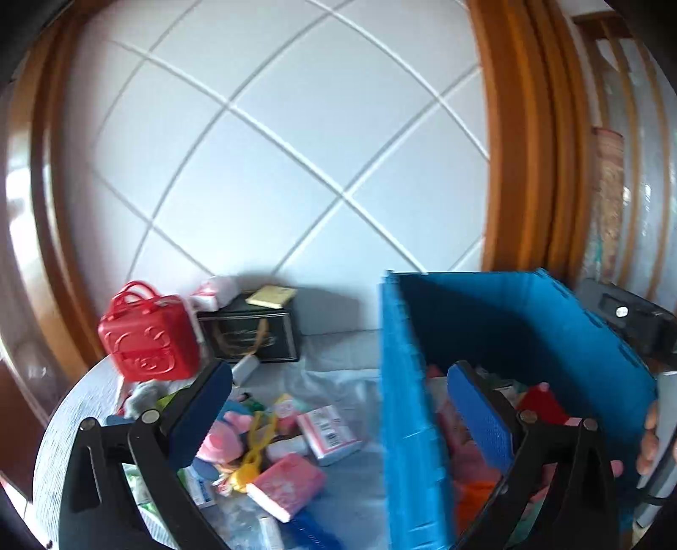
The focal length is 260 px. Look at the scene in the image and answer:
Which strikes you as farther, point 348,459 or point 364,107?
point 364,107

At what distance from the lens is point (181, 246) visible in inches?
27.13

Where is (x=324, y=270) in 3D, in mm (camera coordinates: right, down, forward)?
(-38, -47, 764)

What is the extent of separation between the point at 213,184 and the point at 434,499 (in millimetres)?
783

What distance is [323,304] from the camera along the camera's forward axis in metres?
0.811

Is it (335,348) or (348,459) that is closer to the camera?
(348,459)

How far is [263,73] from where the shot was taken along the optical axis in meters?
0.506

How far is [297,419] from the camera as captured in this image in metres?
0.496

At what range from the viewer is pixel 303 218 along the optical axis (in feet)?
2.281

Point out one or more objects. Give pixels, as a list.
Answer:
- deep blue plastic crate (406,423)

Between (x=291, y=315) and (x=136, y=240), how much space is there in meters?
0.584

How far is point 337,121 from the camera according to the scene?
1.931 feet

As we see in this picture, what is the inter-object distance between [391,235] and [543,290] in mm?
448

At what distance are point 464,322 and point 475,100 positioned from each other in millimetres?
668

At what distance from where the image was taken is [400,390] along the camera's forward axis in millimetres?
311

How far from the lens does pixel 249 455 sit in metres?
0.407

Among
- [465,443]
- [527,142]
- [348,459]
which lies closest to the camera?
[465,443]

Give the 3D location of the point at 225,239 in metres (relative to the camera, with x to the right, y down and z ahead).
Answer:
(-0.326, -0.135, 0.698)
